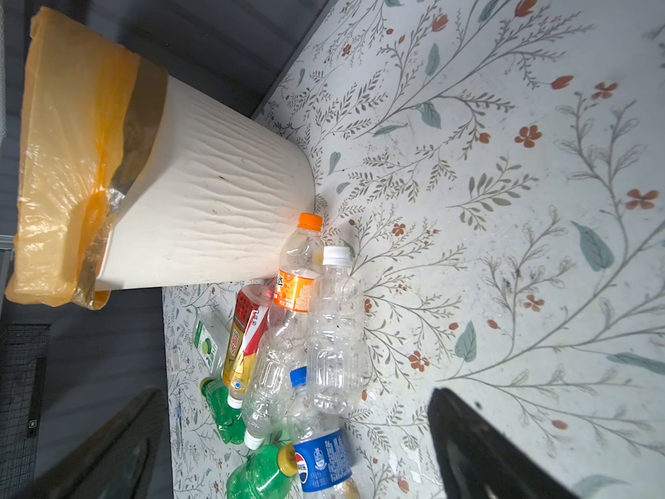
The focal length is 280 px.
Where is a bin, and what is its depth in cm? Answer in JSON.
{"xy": [166, 193], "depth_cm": 25.5}
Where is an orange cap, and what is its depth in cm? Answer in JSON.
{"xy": [310, 222], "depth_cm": 34.9}
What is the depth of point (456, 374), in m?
0.250
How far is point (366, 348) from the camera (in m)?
0.321
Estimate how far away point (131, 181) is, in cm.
21.8
